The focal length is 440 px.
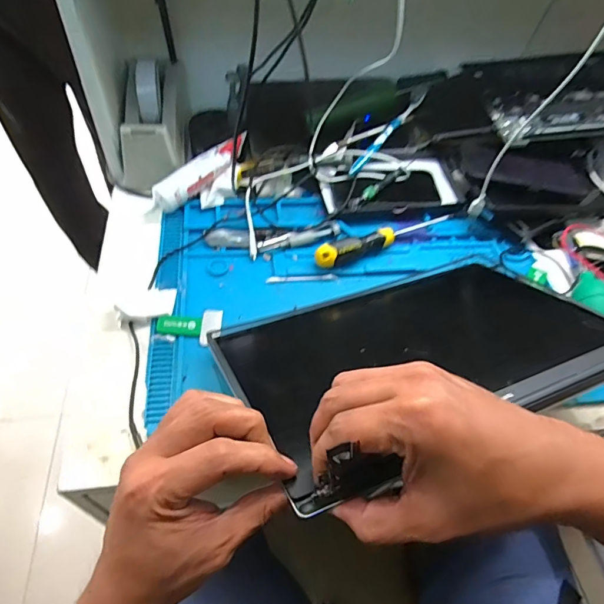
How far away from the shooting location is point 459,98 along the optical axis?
0.678 m

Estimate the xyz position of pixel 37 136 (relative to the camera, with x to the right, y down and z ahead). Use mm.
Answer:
(-628, -394, 1042)

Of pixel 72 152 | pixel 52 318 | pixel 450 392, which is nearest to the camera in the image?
pixel 450 392

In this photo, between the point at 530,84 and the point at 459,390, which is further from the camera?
the point at 530,84

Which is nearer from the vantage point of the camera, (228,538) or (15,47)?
(228,538)

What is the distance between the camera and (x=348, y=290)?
0.523 meters

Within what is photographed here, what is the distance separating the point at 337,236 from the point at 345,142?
0.494ft

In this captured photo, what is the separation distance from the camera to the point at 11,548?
1.008m

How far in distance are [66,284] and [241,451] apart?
5.045 ft

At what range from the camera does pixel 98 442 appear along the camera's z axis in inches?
15.52

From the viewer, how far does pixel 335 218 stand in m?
0.573

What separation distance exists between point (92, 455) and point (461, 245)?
489mm

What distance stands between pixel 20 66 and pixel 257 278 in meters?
0.831

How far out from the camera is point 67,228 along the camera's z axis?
3.957 feet

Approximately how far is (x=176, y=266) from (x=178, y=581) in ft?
1.129

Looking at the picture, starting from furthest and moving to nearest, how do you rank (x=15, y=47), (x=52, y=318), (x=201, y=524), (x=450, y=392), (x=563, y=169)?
(x=52, y=318) > (x=15, y=47) > (x=563, y=169) > (x=201, y=524) > (x=450, y=392)

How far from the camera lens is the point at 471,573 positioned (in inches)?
20.59

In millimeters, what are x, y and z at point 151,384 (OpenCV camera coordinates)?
(-148, 81, 431)

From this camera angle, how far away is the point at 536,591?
0.482m

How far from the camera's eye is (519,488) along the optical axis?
0.217m

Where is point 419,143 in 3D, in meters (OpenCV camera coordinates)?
(0.179, -0.241, 0.666)

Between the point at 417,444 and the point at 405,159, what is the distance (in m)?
0.531

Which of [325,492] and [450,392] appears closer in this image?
[450,392]
